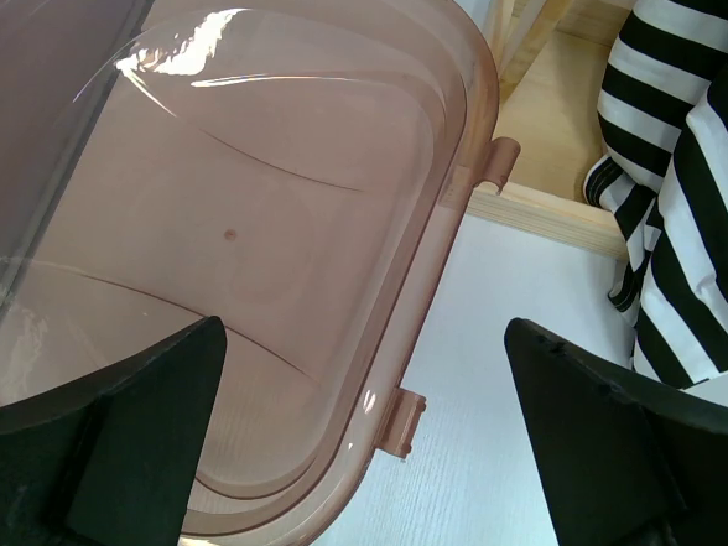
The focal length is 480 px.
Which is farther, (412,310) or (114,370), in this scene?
(412,310)

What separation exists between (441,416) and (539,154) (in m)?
0.254

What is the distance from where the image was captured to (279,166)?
1.383 ft

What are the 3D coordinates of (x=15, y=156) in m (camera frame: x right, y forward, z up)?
(-0.258, 0.360, 0.086)

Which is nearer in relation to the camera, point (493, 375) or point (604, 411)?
point (604, 411)

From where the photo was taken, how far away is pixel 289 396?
1.232ft

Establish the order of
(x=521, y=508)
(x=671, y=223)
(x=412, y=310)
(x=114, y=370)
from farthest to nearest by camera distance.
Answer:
(x=521, y=508)
(x=671, y=223)
(x=412, y=310)
(x=114, y=370)

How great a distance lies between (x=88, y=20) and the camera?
1.195 feet

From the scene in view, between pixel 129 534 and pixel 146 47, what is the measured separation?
17.00 inches

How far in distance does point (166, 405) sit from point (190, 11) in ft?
1.343

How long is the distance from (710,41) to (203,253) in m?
0.411

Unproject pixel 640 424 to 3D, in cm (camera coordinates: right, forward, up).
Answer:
(4.5, 7.8, -2.5)

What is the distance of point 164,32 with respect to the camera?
16.45 inches

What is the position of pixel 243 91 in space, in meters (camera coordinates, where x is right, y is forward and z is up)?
(-0.107, 0.428, 0.161)

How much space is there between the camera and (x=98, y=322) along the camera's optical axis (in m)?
0.378

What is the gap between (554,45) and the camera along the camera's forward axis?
1.558ft

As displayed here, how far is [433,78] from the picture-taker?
1.259 feet

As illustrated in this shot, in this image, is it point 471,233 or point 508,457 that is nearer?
point 508,457

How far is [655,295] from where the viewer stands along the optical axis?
0.356m

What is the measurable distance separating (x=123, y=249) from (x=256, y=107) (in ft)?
0.545

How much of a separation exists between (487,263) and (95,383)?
0.363 m

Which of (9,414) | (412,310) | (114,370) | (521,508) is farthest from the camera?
(521,508)

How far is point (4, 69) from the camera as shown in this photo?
1.089 ft
